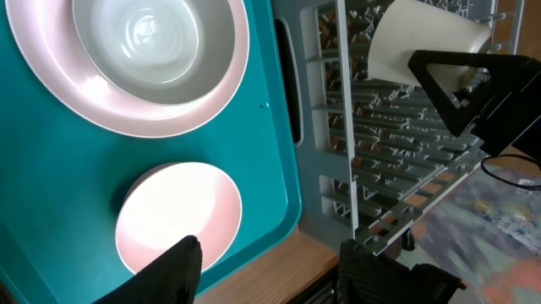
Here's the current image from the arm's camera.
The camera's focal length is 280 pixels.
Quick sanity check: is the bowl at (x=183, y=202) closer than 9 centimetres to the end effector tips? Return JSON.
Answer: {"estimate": false}
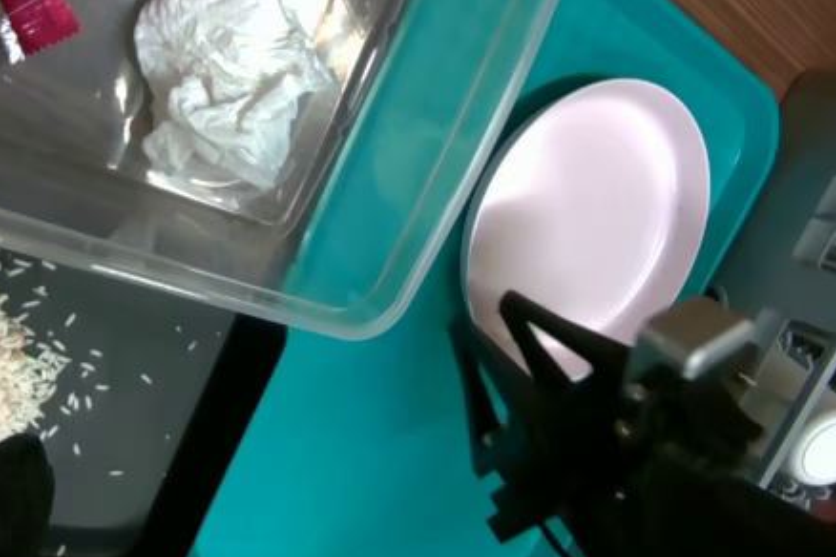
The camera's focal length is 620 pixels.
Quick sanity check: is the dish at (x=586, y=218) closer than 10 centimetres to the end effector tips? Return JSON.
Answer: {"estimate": false}
